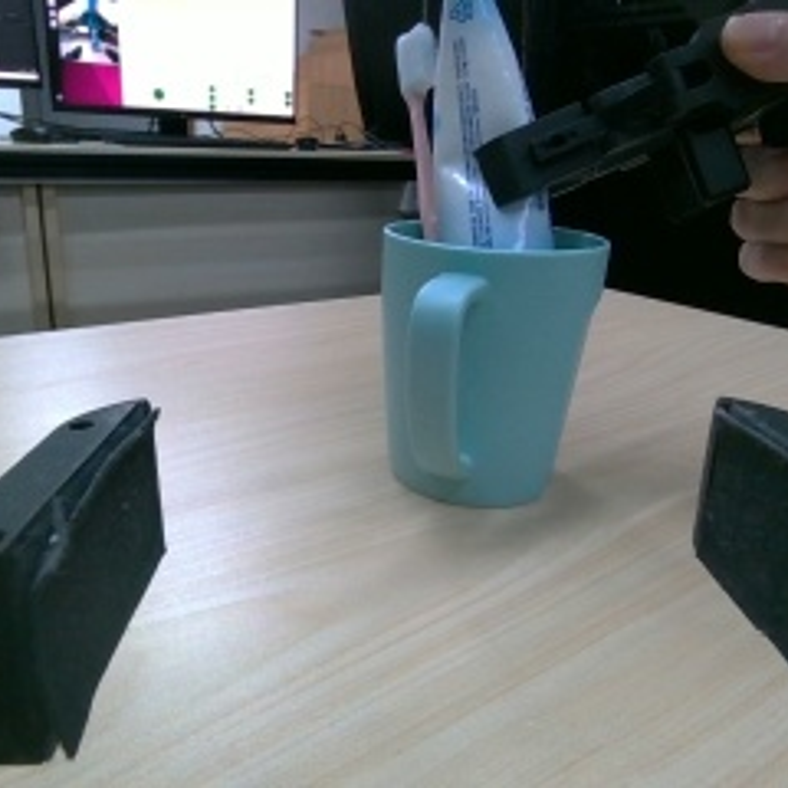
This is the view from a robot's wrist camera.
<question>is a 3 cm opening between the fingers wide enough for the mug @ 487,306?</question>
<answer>No.</answer>
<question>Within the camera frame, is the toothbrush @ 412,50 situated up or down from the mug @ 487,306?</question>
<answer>up</answer>
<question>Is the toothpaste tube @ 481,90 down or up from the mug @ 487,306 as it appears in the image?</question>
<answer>up</answer>
